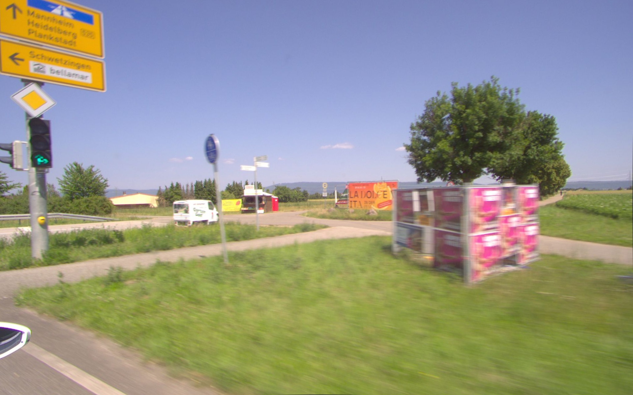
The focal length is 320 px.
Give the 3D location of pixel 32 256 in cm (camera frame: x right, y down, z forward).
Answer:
(-671, 120, 764)

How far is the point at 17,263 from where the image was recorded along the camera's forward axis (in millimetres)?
7426

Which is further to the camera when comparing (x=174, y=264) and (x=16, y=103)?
(x=16, y=103)

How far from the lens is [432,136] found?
31.1 m

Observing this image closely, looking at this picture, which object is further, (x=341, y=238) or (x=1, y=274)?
(x=341, y=238)

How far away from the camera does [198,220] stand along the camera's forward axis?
55.8 ft

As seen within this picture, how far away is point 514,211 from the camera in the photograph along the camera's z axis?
23.2ft

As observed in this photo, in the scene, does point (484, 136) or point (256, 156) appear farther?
point (484, 136)

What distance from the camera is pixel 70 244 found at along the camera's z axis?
10.1 meters

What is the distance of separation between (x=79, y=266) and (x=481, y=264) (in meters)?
8.82

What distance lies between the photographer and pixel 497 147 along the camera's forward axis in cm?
2850

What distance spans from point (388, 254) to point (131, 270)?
6102mm

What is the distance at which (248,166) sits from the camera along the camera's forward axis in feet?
46.9

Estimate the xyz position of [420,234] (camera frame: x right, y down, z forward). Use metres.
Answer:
(2.50, 0.72, 7.82)

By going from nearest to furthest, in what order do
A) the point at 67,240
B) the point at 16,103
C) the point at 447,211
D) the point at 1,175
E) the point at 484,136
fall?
the point at 447,211 → the point at 16,103 → the point at 67,240 → the point at 484,136 → the point at 1,175

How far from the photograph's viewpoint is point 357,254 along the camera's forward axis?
884 centimetres

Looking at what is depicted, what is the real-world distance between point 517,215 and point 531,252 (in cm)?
95

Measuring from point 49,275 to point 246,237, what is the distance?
6358mm

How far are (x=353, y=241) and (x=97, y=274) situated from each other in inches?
286

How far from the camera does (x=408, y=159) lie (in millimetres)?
31377

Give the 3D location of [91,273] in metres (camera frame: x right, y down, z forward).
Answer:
(-4.80, 1.42, 6.88)

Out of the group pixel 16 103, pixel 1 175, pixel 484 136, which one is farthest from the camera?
pixel 1 175

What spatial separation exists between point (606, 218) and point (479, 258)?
19051mm
